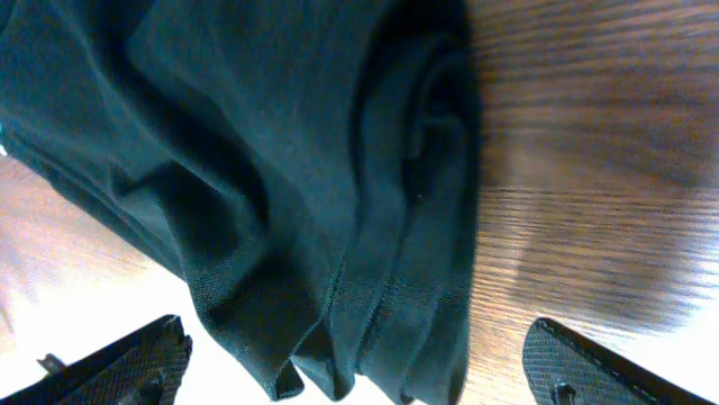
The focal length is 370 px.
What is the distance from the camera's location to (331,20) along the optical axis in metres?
0.084

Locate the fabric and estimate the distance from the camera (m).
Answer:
(258, 146), 0.124 m

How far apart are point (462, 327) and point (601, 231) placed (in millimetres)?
48

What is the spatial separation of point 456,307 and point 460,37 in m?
0.076

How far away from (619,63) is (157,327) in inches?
4.64

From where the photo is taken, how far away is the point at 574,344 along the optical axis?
7.6cm

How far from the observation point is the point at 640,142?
80mm

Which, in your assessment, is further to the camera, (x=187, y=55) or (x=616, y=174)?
(x=187, y=55)

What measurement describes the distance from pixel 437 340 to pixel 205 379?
0.727 feet

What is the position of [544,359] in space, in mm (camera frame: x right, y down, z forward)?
(45, 38, 86)

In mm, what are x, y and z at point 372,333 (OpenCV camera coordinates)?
(6, 45, 125)

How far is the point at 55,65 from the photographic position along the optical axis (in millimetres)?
164

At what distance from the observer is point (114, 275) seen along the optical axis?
0.308m

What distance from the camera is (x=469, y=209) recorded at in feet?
0.331

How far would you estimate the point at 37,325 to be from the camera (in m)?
0.617

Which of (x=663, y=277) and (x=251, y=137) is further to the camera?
(x=251, y=137)

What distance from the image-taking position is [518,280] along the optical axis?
0.351 feet

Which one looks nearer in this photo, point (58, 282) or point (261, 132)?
point (261, 132)
